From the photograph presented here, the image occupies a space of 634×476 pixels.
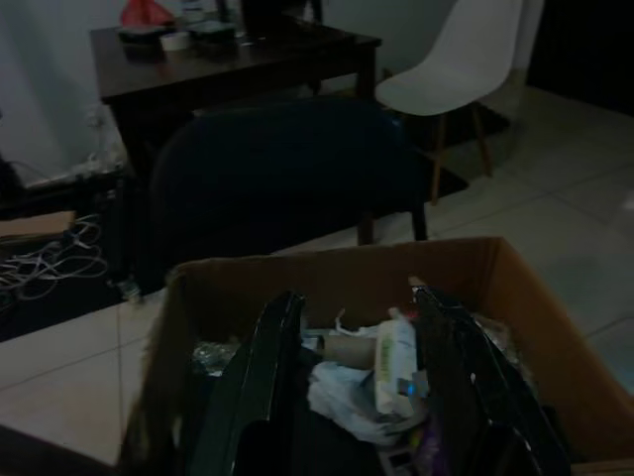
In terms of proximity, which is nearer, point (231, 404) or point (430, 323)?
point (231, 404)

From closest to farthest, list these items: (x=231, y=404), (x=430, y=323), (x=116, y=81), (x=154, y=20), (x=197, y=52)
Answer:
(x=231, y=404), (x=430, y=323), (x=116, y=81), (x=197, y=52), (x=154, y=20)

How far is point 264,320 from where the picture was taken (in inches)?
3.63

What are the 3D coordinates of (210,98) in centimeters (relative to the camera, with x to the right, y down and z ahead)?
(-24.5, -31.3, 89.9)

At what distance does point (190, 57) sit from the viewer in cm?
102.0

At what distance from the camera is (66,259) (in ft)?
4.69

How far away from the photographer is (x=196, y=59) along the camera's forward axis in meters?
0.99

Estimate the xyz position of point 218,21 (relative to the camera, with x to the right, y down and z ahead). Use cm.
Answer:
(-30.6, -65.4, 120.7)

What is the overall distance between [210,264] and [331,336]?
192mm

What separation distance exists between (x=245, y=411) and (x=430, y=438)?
1.421ft

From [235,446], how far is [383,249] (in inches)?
20.47

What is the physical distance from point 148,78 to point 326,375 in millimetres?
762

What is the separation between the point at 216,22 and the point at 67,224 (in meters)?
1.01

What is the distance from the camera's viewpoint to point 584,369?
1.386 feet

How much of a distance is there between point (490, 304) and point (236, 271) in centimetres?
37.4

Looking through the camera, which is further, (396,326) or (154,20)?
(154,20)

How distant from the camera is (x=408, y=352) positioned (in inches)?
19.82

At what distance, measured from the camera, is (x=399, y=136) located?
622mm

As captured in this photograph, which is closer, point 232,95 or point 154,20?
point 232,95

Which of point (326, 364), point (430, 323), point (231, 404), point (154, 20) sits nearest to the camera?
point (231, 404)

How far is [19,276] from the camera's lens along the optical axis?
137.4cm

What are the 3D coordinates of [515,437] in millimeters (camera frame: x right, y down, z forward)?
(32, 32, 67)

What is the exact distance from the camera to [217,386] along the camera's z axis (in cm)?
7.8
